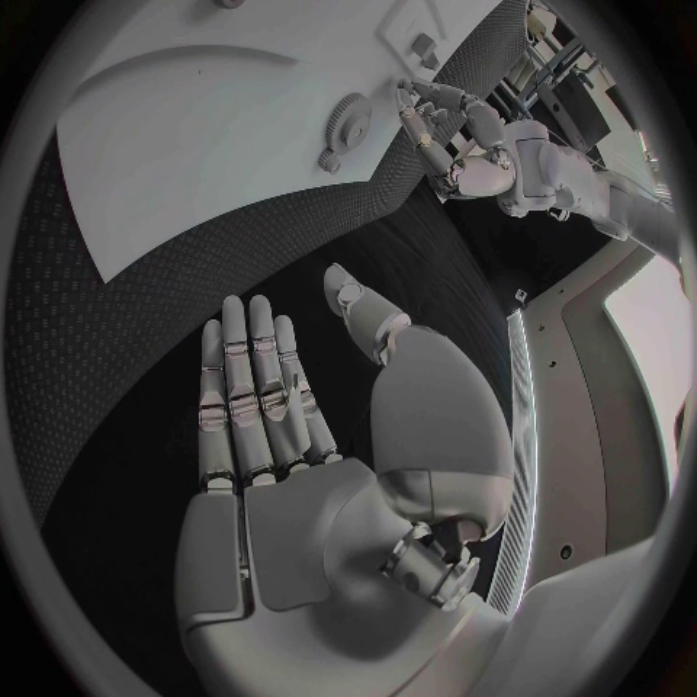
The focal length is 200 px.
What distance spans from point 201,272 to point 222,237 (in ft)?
0.130

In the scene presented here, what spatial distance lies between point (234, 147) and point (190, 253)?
9.1 cm

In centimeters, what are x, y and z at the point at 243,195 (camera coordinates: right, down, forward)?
(-9.2, -11.2, 14.4)

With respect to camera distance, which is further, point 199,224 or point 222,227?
point 222,227

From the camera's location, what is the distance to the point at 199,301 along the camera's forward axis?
19.8 cm

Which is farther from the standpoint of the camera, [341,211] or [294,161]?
[341,211]

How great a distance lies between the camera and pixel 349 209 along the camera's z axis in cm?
35.9

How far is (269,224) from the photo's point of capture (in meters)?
0.214

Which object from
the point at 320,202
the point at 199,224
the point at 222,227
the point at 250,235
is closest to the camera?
the point at 199,224

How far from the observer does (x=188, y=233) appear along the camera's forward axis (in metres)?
0.127

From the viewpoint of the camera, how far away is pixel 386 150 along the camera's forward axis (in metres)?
0.272

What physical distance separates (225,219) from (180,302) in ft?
0.299

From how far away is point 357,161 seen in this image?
24.1 cm

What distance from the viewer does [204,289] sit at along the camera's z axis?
193 millimetres

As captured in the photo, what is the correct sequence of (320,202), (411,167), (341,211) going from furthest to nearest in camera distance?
1. (411,167)
2. (341,211)
3. (320,202)

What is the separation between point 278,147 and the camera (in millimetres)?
131

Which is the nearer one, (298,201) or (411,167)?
(298,201)

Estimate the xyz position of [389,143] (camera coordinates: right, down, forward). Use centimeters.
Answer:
(7.7, -27.2, 25.1)

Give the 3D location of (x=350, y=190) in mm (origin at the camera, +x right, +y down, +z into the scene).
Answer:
(13, -223, 305)

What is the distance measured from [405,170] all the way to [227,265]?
45.6cm

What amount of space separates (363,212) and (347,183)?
0.161 m

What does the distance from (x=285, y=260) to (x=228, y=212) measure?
0.159 m

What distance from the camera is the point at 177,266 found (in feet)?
0.456
